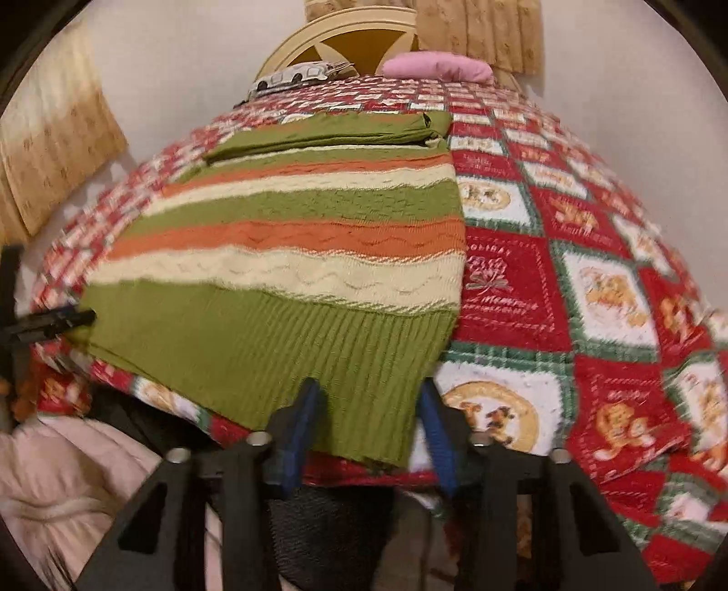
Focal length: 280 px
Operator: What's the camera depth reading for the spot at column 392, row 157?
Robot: 269 millimeters or so.
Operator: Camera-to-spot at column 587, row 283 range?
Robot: The depth is 143 millimeters.
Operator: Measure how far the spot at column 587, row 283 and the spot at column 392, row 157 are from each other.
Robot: approx 227 millimeters
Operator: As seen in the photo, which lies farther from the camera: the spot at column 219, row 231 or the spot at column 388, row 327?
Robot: My answer is the spot at column 219, row 231.
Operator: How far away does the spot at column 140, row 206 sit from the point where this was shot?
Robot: Somewhere near 344 millimeters.
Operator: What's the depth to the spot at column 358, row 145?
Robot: About 309 millimeters.
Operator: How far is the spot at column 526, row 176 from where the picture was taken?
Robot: Close to 239 millimeters.
